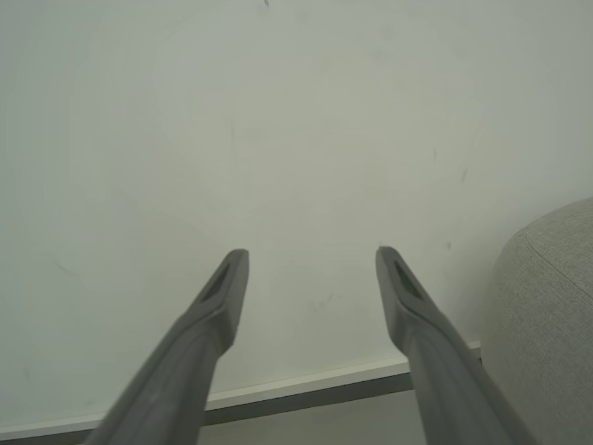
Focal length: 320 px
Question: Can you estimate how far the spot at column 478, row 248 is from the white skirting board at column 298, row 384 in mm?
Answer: approximately 339 millimeters

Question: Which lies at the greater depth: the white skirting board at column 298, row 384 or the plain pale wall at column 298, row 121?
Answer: the white skirting board

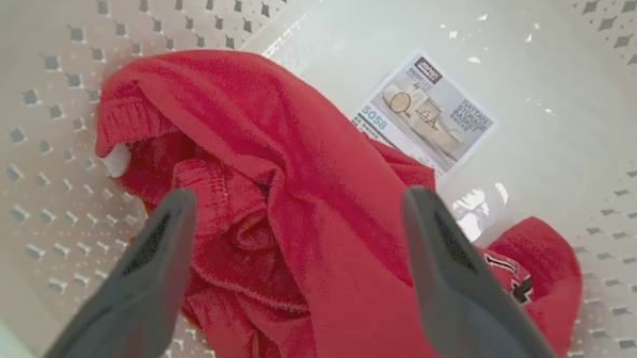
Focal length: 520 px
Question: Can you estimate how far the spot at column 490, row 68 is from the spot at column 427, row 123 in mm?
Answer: approximately 43 millimeters

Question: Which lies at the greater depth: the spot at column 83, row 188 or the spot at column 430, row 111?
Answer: the spot at column 430, row 111

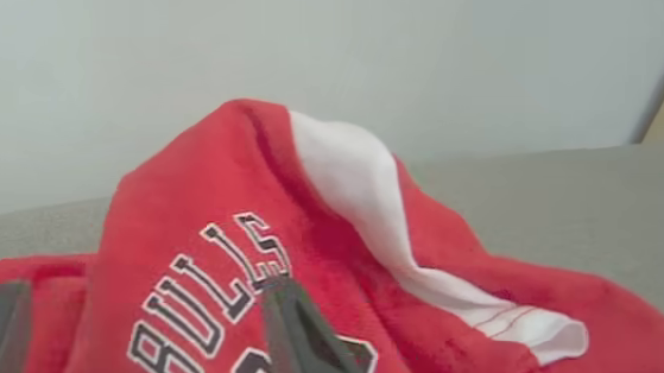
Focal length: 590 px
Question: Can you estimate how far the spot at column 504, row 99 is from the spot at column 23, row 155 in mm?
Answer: approximately 525 millimeters

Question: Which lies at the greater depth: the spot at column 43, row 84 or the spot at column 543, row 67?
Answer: the spot at column 543, row 67

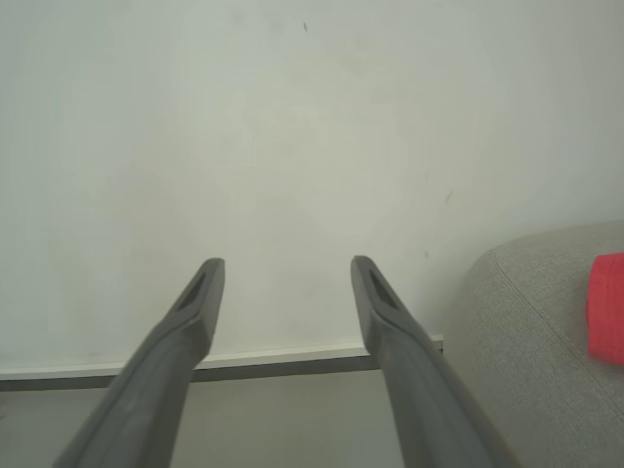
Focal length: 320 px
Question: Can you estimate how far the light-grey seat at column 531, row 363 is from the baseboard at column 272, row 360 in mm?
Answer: approximately 432 millimeters

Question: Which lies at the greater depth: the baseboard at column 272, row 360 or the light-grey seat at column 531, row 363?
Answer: the baseboard

